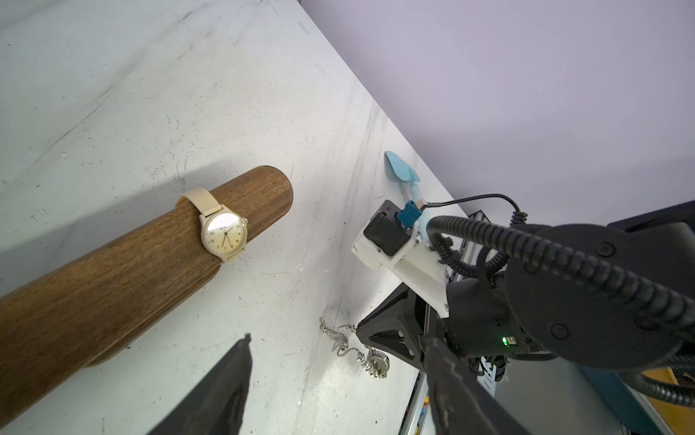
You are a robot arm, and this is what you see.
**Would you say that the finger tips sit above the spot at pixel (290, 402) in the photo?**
Yep

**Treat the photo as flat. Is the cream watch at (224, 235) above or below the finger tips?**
Above

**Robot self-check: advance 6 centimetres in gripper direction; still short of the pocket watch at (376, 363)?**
Yep

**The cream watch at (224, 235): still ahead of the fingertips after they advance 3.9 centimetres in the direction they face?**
Yep

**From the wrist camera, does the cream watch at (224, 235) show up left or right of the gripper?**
Left

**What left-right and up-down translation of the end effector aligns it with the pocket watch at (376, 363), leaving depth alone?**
4.0 centimetres right, 18.4 centimetres down

